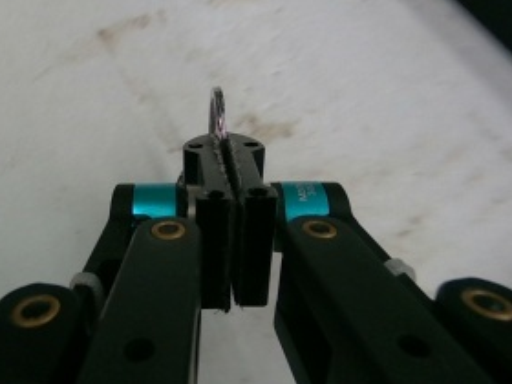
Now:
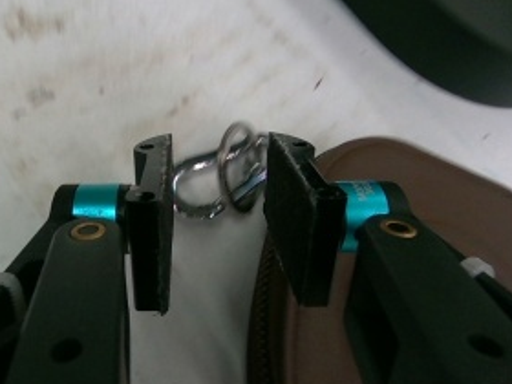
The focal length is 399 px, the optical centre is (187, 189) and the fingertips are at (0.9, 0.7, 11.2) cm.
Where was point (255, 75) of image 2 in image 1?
[487, 196]
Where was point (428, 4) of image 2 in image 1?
out of view
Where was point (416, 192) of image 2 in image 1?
out of view
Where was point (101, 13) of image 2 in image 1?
[326, 121]
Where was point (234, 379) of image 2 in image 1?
out of view
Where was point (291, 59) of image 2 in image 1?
out of view
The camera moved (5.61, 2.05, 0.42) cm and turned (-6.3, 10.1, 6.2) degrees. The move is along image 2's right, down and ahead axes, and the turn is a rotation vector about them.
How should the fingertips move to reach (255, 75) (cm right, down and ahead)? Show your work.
Same point in image 1: (487, 196)
Lens distortion: small
With the camera's turn undone = (487, 196) rotated by (6.3, -10.1, -6.2) degrees = (388, 128)
Shift in x = 388 - 255 = 133 px
Pixels from centre = 388 - 187 = 201 px
Depth = (focal length * move right - pixels from centre * move ahead) / shift = (399 * 5.61 - 201 * 0.42) / 133 = (2238.39 - 84.42) / 133 = 2153.97 / 133 = 16.2 cm
Right of the camera = (x - centre x) * depth / focal length = (255 - 187) * 16.2 / 399 = 2.8 cm
Down from the camera = (y - centre y) * depth / focal length = (75 - 189) * 16.2 / 399 = -4.6 cm
From the fingertips = (right, down, depth) - fingertips = (2.8, -4.6, 16.2) - (0.9, 0.7, 11.2) = (1.9, -5.3, 5.0) cm
Between the fingers? no
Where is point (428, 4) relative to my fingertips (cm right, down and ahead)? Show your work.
Same point in image 1: out of view, so can't triangulate
Depth by eye: about 15.6 cm
Right of the camera = (x - centre x) * depth / focal length = (428 - 187) * 15.6 / 399 = 9.4 cm
Down from the camera = (y - centre y) * depth / focal length = (4 - 189) * 15.6 / 399 = -7.2 cm
From the fingertips = (right, down, depth) - fingertips = (9.4, -7.2, 15.6) - (0.9, 0.7, 11.2) = (8.5, -7.9, 4.4) cm
Between the fingers? no
